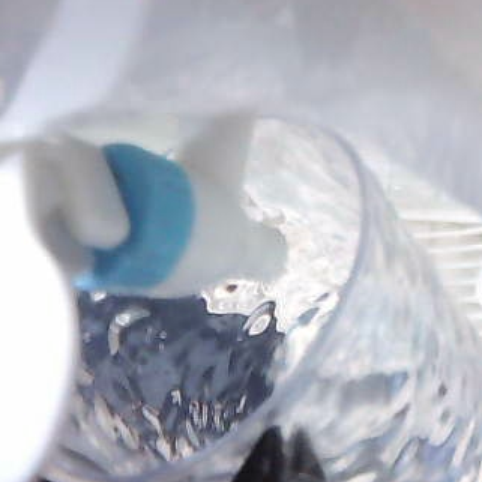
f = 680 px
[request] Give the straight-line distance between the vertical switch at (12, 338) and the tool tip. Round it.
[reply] 4 centimeters
